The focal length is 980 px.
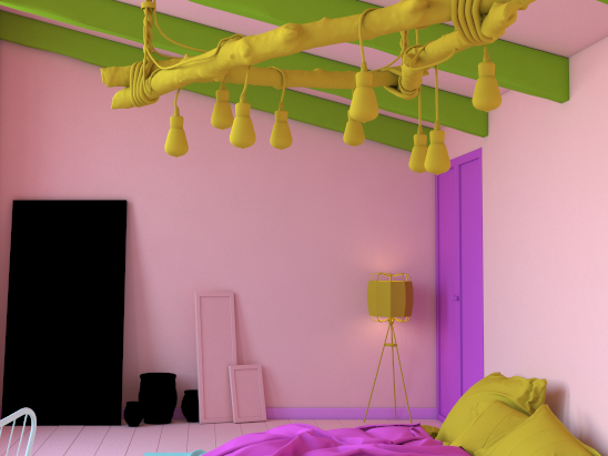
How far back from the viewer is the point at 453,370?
378 inches

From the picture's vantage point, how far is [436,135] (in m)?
3.92

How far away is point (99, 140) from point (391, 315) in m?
3.41

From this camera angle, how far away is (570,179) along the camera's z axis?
21.5ft

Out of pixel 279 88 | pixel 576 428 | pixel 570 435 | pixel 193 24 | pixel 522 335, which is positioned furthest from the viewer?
pixel 193 24

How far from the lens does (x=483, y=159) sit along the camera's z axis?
28.0ft

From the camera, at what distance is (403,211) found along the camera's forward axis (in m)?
10.2

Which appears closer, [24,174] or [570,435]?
[570,435]

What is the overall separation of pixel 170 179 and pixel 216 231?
71 cm

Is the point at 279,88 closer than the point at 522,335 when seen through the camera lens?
Yes

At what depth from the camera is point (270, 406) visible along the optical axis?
9.99 meters

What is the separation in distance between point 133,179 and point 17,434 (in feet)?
9.05

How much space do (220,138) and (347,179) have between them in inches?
54.1

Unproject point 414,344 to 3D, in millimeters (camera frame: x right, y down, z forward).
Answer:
(1115, 1184, 10168)

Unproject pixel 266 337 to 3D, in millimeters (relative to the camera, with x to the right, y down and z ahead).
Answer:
(-380, 1113, 10009)

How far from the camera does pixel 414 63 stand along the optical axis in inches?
154

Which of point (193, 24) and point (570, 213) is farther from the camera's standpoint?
point (193, 24)

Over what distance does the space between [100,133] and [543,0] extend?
548 cm

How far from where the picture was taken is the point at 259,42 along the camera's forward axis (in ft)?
11.8

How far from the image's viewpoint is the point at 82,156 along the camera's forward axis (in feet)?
32.4

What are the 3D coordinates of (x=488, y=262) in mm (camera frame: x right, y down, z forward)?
(1536, 285, 8387)

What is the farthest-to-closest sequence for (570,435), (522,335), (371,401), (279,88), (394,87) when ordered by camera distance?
(371,401)
(522,335)
(570,435)
(394,87)
(279,88)

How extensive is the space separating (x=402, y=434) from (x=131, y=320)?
3.83m
